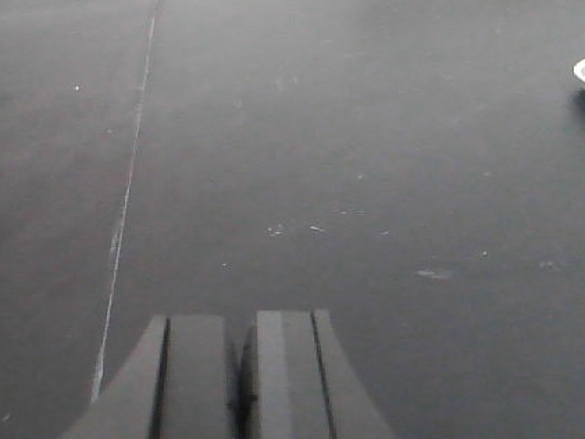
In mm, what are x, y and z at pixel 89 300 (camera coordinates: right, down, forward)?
(-93, 38, 312)

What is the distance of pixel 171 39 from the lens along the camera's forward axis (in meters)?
0.531

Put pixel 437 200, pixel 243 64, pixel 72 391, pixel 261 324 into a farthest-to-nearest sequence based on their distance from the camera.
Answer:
1. pixel 243 64
2. pixel 437 200
3. pixel 72 391
4. pixel 261 324

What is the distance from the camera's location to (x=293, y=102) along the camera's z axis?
43.9cm

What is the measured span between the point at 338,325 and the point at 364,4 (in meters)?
0.335

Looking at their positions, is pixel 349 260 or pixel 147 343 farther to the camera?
pixel 349 260

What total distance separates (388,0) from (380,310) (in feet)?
1.095

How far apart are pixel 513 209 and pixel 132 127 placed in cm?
23.2

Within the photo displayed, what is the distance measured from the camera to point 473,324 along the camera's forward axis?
0.288 m

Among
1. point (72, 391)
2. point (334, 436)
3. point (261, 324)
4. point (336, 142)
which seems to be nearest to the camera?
point (334, 436)

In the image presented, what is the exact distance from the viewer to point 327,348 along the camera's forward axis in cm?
10.3

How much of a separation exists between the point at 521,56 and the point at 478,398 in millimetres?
273

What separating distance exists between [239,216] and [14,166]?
6.11 inches

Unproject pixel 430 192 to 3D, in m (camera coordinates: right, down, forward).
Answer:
(0.069, -0.014, 0.355)

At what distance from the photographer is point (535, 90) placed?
0.423m

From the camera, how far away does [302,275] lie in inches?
12.43

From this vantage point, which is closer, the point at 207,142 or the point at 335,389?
the point at 335,389

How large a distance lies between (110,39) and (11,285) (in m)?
0.282

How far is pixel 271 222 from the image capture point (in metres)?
0.347

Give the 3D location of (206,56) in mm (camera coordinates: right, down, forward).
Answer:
(-64, -121, 503)

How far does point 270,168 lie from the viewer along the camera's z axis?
1.257 ft

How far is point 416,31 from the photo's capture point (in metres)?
0.503

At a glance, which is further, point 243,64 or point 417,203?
point 243,64
